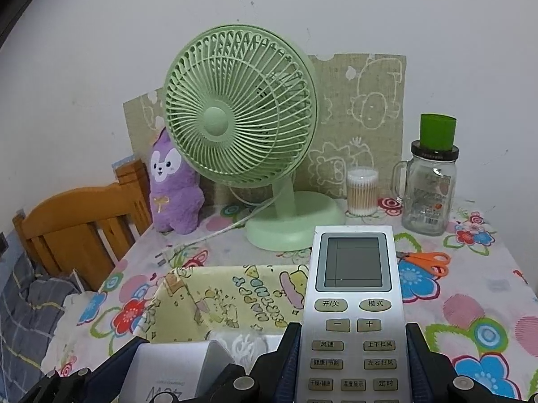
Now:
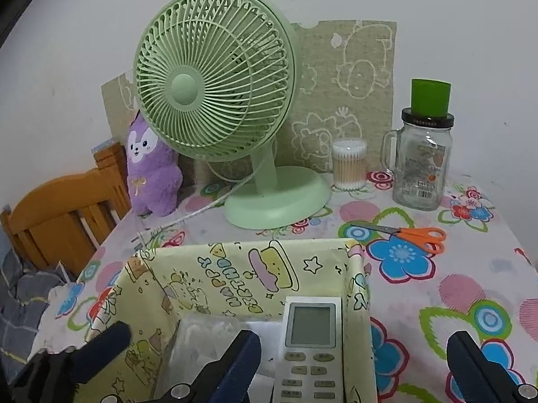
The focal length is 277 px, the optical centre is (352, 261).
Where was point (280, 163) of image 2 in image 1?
[297, 188]
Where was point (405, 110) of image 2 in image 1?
[414, 143]
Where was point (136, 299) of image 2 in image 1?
[173, 311]
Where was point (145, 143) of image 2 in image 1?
[168, 163]
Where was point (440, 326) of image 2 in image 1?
[443, 341]
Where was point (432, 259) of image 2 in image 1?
[438, 281]
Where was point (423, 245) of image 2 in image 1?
[429, 268]
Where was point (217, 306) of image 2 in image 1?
[246, 320]
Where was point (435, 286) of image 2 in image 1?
[439, 306]
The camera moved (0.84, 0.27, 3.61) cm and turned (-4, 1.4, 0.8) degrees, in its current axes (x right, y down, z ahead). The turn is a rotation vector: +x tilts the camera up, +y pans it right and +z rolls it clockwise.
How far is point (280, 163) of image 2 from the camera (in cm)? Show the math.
Match in image 1: (297, 188)
Lens distortion: too large to triangulate
Estimated depth ≈ 49.0 cm
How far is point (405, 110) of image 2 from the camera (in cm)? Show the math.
Match in image 1: (414, 143)
Lens distortion: too large to triangulate
Estimated depth ≈ 32.7 cm
